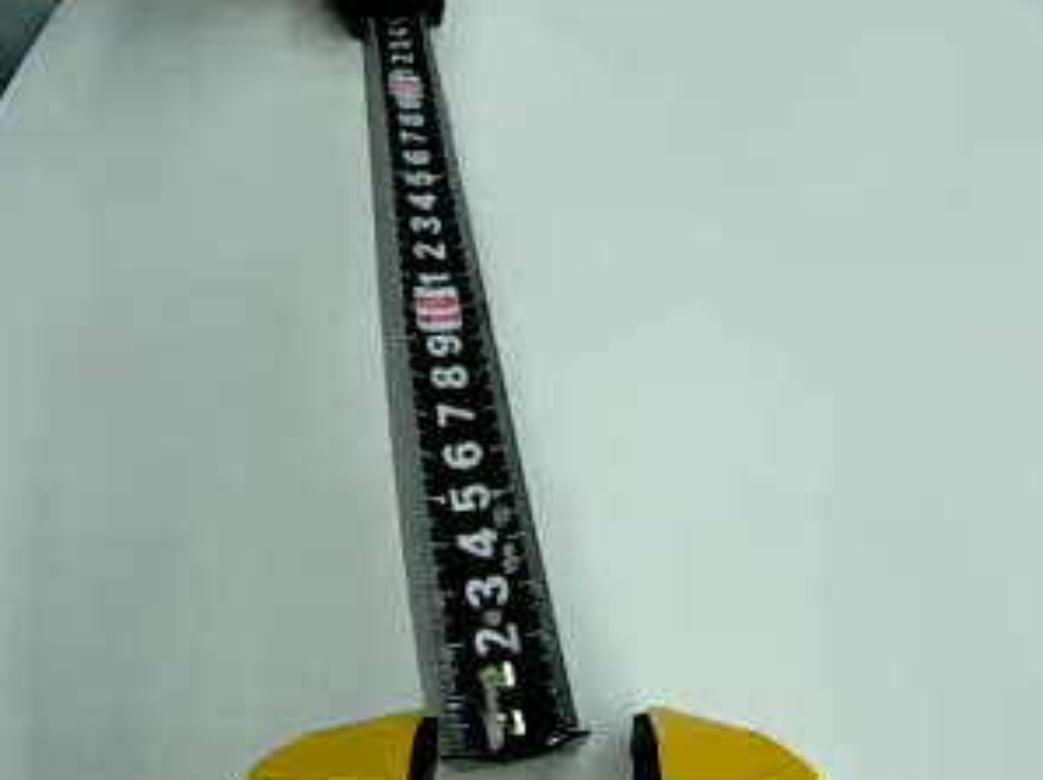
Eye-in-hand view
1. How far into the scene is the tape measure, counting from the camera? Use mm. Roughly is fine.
130 mm
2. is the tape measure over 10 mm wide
yep
